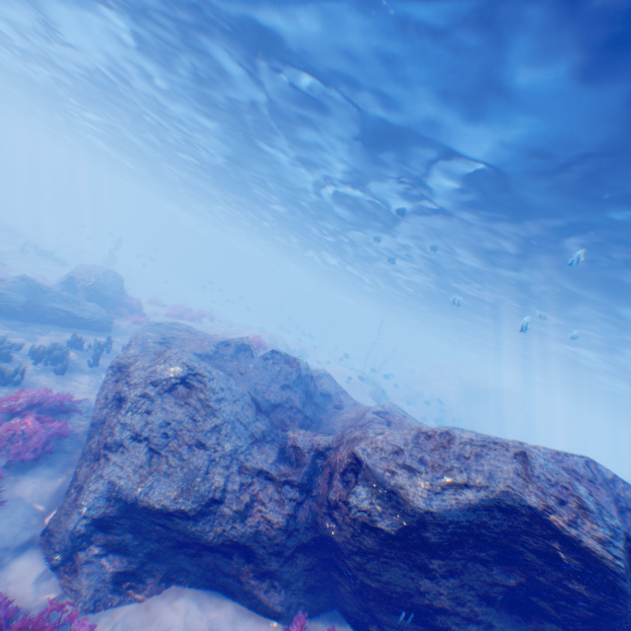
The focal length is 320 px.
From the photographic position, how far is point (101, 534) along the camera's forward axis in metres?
5.56

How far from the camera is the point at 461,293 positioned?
80.3 ft

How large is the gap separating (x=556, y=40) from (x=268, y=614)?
39.5 feet

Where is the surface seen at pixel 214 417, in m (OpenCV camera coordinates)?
(-2.17, 2.19, 6.78)

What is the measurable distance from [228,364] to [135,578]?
5.36m

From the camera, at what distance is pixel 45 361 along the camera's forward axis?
37.9ft

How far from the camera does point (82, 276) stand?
62.3 ft

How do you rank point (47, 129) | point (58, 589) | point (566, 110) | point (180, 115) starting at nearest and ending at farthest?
point (58, 589) < point (566, 110) < point (180, 115) < point (47, 129)

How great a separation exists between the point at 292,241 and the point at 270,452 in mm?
31645

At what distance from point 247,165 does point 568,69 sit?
17421mm

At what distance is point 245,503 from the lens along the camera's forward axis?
5.69m

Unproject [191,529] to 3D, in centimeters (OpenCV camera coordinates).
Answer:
(-217, 376, 554)

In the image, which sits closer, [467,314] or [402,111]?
[402,111]

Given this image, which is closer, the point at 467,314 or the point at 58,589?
the point at 58,589

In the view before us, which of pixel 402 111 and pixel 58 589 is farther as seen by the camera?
pixel 402 111

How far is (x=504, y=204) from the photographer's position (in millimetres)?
11812

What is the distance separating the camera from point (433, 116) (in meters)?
9.49

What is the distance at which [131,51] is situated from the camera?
14.1 m

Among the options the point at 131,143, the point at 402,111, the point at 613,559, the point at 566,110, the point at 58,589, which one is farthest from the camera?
the point at 131,143

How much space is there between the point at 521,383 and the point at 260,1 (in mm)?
67642

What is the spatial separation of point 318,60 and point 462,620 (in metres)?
13.3

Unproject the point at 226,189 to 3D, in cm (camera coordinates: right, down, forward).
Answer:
(-810, -1141, 2864)

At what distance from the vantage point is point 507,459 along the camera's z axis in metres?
4.66
